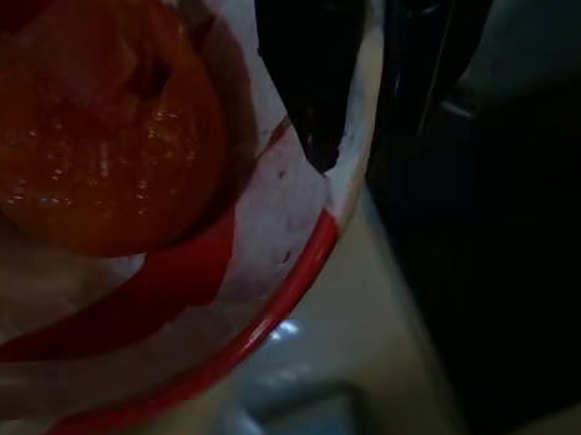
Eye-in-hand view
The surface at <387, 430> or the red-and-white bowl @ <97, 293>, farther from camera?
the surface at <387, 430>
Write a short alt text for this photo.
Dark gripper at the rim of a red-and-white bowl holding a round orange item
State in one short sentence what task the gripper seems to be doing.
The gripper seems to be grasping the rim of a dish, perhaps to move it.
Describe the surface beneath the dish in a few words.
A pale, shiny surface in dim light
The surface at <102, 259> is how far from the camera?
0.152 m
What's the range from the camera to the orange fruit @ <88, 143>?
0.134 m
Where along the depth axis is the surface at <103, 166>, counting from the camera?
0.134 m
